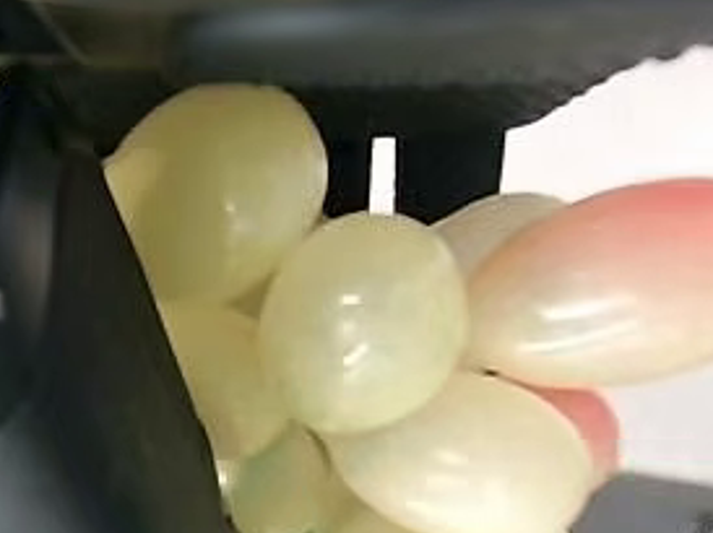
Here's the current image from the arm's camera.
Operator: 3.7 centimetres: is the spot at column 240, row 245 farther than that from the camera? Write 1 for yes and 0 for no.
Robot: 1
